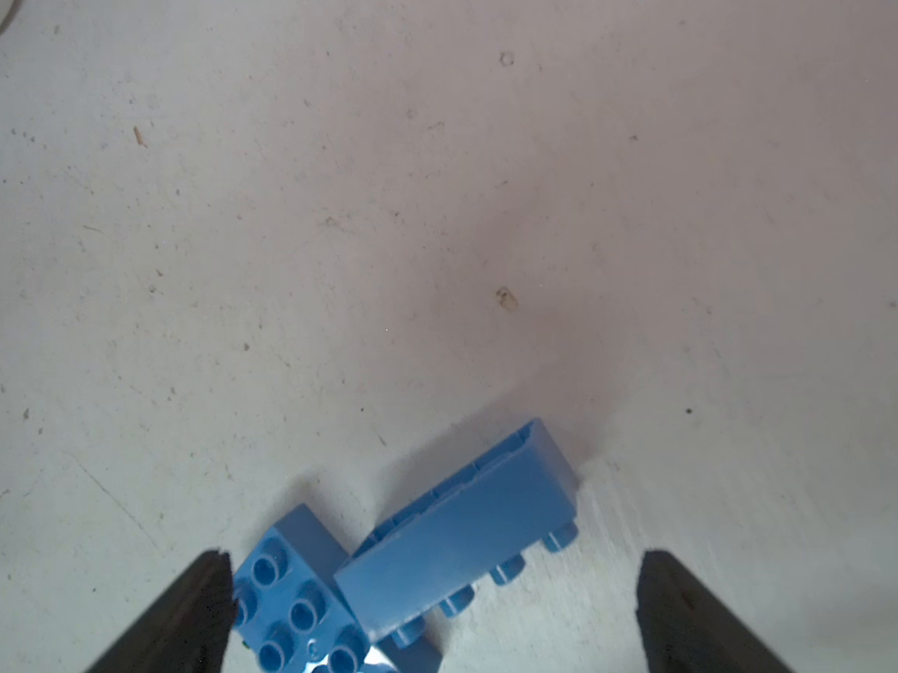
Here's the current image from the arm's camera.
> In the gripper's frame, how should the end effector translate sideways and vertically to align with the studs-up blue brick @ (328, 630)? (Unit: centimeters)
2.8 cm to the left; 6.6 cm down
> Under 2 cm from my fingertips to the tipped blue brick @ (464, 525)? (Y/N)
N
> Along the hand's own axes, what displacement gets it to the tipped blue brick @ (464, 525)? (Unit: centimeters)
0.9 cm to the right; 2.2 cm down; 2.9 cm forward
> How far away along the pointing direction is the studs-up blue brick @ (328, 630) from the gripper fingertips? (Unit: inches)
about 1.2 in
